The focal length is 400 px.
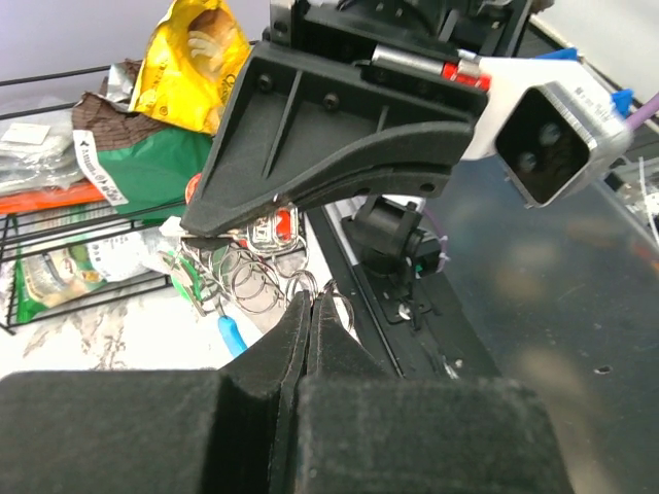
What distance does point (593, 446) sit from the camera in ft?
1.606

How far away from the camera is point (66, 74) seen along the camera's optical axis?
0.508 meters

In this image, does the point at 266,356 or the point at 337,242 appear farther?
the point at 337,242

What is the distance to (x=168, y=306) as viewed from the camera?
58.4cm

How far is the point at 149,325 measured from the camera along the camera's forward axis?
22.33 inches

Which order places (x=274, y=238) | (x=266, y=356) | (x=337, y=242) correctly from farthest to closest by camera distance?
(x=337, y=242) → (x=274, y=238) → (x=266, y=356)

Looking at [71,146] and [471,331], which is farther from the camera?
[471,331]

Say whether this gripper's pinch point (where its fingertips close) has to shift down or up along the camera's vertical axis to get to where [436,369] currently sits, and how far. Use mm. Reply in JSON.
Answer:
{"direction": "down", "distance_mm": 140}

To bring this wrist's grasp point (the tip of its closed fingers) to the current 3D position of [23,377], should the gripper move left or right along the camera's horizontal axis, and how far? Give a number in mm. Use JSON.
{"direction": "left", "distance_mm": 20}

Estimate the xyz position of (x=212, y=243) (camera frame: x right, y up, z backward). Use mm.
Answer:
(-47, 3, -158)

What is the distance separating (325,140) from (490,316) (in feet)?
1.630

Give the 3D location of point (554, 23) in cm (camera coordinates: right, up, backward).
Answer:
(133.1, 137.1, -238.8)

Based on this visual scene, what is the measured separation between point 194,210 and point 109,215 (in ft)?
1.350

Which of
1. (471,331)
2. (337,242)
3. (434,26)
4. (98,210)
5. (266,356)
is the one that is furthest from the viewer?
(337,242)

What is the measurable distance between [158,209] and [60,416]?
48.6 cm

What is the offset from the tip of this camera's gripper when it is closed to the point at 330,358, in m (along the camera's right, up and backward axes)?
(0.006, -0.004, 0.063)

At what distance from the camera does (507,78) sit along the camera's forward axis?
0.545 ft

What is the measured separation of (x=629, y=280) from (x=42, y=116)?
0.843 m

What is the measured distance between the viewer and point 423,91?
16.1 centimetres

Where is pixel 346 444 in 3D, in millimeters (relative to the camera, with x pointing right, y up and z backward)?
(1, -15, -31)

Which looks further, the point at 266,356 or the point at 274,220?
the point at 274,220

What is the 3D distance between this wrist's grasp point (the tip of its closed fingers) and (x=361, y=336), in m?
0.434

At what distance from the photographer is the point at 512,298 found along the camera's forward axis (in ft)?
1.976

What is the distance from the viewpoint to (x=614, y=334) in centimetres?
57.2

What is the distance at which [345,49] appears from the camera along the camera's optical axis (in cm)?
17.0

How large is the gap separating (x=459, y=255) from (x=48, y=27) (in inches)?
24.94

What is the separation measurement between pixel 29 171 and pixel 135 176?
136 mm
